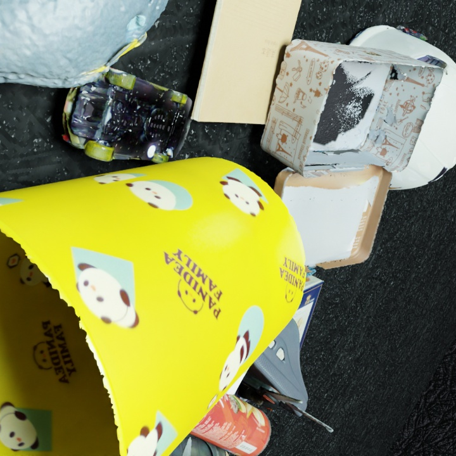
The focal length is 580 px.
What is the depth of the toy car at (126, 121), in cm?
49.1
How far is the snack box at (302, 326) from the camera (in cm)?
88.8
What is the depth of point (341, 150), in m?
0.63
